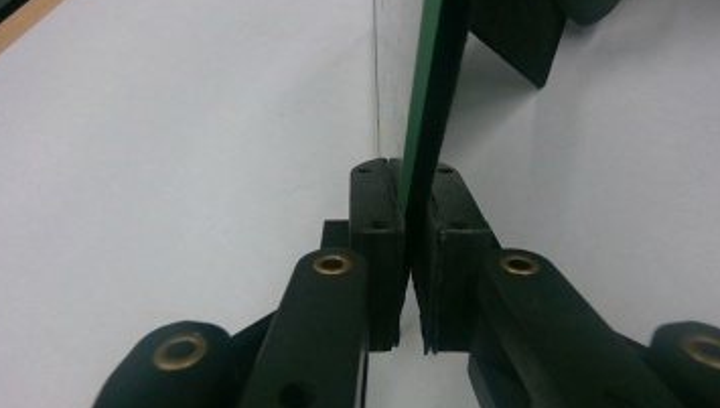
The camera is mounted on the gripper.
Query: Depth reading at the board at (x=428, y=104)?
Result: 7.5 centimeters
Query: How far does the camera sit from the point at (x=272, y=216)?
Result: 18.1 centimeters
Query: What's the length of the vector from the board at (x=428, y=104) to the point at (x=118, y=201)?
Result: 18.2 centimeters
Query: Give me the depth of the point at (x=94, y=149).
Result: 23.2 centimeters
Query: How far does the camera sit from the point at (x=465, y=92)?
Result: 19.3 centimeters
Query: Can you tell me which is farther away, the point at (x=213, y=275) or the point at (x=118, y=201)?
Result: the point at (x=118, y=201)
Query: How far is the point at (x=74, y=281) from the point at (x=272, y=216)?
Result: 9.0 centimeters
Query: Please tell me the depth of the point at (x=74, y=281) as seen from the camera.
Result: 18.7 centimeters
